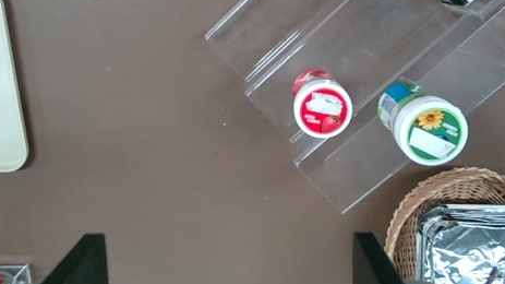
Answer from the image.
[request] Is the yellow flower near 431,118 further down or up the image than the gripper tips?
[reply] Up
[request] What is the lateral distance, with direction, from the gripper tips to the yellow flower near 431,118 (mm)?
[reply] Right: 146 millimetres
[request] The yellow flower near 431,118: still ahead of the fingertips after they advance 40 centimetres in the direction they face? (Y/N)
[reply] N
